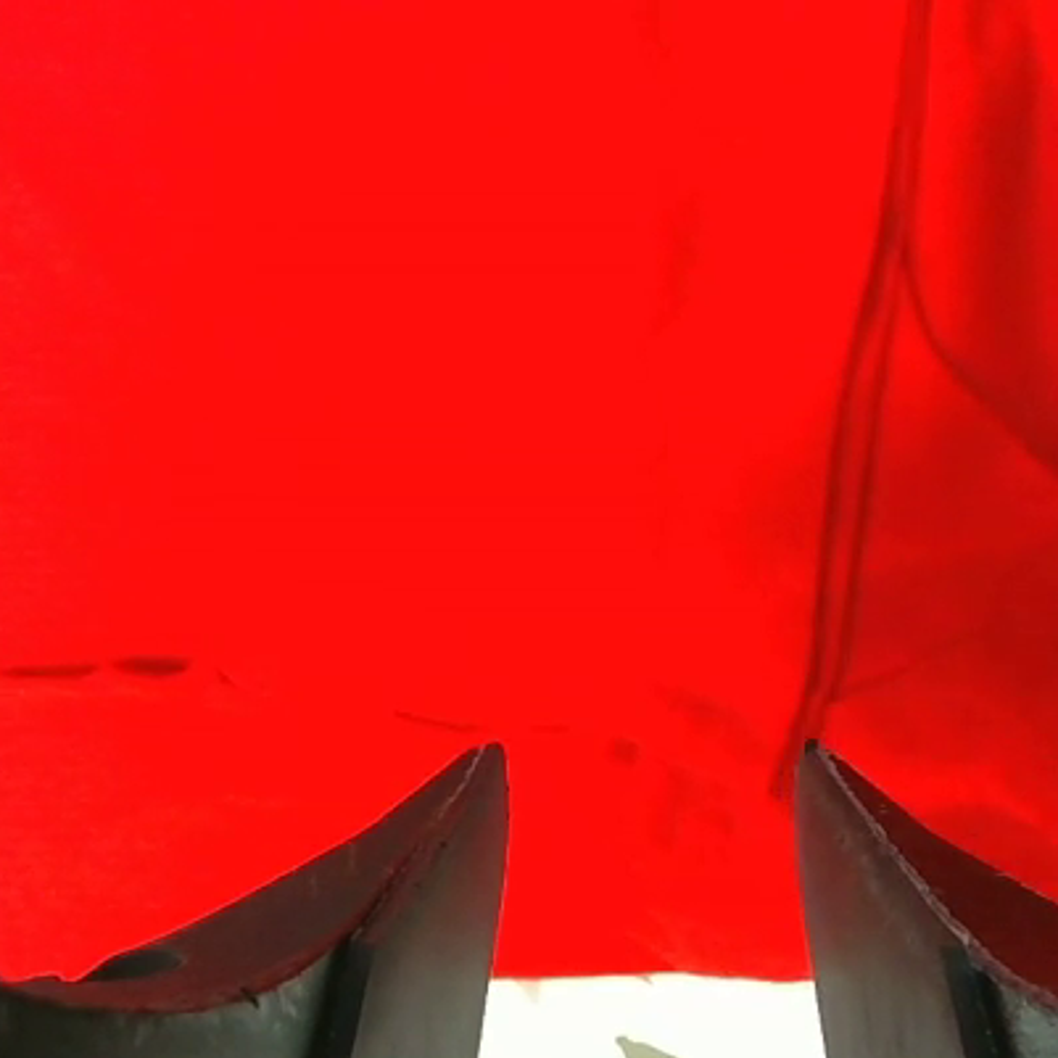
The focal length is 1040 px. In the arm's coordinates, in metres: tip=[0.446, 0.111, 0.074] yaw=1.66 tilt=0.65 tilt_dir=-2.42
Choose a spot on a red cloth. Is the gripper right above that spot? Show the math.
Red cloth: pixel (428, 370)
Spot straight below the gripper: (759, 662)
Offset right in the image ≈ -0.073 m
Offset up in the image ≈ 0.049 m
Image right, in the arm's axes = (cos(yaw), sin(yaw)) = (cos(1.66), sin(1.66)) = (-0.089, 0.996)
Image up, in the arm's axes = (-sin(yaw), cos(yaw)) = (-0.996, -0.089)
Move = offset right * image right + offset up * image up = -0.073 * (-0.089, 0.996) + 0.049 * (-0.996, -0.089) = (-0.042, -0.077) m
New position = tip + move = (0.446, 0.111) + (-0.042, -0.077) = (0.404, 0.034) m
Distance to move = sqrt((-0.042)^2 + (-0.077)^2) = 0.088 m
Lined up (within 0.02 m)? 0.088 >= 0.02, so no
